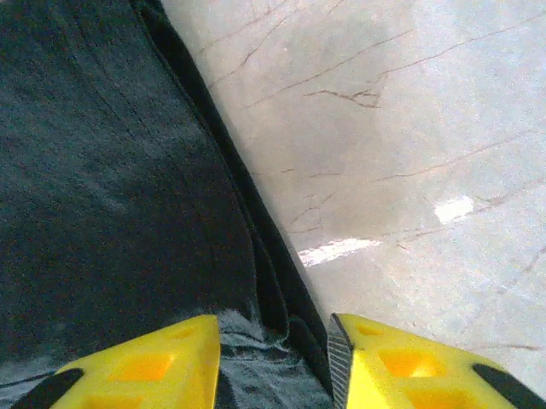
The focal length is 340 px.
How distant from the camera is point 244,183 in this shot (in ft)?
0.374

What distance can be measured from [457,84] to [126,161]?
0.106m

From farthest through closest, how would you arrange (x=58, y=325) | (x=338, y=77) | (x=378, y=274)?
(x=58, y=325) → (x=378, y=274) → (x=338, y=77)

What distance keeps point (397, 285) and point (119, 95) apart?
116 millimetres

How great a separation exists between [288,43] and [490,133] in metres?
0.065

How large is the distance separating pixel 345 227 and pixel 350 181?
1.7 cm

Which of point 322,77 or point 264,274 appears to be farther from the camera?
point 264,274

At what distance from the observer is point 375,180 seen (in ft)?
0.356

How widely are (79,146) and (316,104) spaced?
0.082m

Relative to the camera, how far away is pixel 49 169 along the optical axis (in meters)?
0.120

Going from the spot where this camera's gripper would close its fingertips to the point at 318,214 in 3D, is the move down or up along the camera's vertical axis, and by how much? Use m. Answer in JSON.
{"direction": "up", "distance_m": 0.032}

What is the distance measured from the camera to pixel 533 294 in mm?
114

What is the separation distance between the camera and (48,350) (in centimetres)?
14.9

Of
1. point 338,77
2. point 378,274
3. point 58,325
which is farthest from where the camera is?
point 58,325

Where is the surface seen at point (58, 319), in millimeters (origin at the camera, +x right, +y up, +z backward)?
(-91, -49, -143)

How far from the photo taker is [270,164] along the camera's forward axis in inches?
4.42

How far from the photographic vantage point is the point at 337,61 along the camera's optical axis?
97 millimetres

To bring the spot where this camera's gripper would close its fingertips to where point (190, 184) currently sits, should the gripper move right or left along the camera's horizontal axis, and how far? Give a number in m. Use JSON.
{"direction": "left", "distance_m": 0.028}

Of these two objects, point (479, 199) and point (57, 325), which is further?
point (57, 325)

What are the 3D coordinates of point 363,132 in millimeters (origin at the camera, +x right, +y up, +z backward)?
(29, 23, -103)

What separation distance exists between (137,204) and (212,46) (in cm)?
5.9

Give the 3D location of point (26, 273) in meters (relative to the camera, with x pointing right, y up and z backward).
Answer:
(-0.102, -0.028, -0.139)

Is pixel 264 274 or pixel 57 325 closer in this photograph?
pixel 264 274

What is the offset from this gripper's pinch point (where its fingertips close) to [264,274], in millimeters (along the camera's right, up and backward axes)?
(-3, 10, -29)

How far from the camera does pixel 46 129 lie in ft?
0.377

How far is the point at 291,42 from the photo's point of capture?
97 mm

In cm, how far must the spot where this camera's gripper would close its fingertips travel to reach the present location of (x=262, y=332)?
3.4
